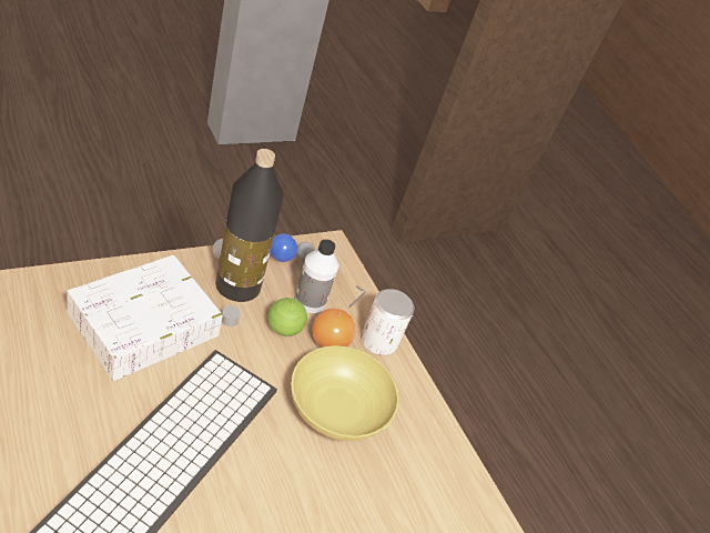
sensor-to-spot at [94, 347] distance (metres):
1.2
closest between the spot at [216, 429] and the ball near [283, 248]:
spot at [216, 429]
closer to viewer the keyboard near [164, 453] vs the spot at [387, 378]:
keyboard near [164, 453]
depth reading for the box near [143, 315] (metres):
1.2
the can near [386, 321]/the spot at [165, 207] closer to camera:
can near [386, 321]
